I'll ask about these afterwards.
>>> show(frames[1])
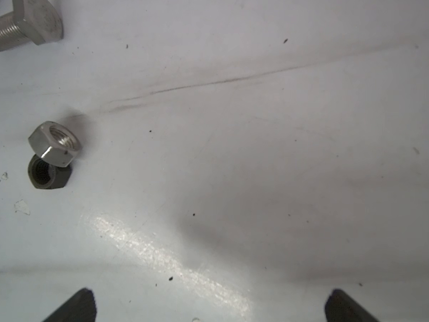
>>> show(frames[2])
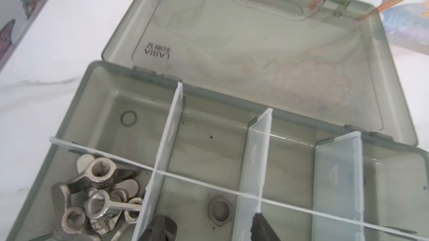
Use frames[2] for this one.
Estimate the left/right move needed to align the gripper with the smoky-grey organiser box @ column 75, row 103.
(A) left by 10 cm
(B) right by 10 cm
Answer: A
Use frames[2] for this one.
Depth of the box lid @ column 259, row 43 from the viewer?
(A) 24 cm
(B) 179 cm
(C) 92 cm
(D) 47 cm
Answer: A
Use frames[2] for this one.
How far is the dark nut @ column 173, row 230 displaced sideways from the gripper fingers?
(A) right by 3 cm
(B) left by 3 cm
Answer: B
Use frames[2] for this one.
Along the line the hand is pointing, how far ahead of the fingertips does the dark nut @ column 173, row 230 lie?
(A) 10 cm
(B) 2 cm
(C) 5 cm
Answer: C
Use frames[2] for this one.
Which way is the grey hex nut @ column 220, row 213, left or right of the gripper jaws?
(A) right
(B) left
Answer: A
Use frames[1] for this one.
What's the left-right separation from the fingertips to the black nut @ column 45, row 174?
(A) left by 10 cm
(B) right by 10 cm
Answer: A
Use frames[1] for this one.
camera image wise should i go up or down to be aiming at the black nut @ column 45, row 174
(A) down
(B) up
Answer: B
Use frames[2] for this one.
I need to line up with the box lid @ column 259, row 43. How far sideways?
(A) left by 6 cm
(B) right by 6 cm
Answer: B
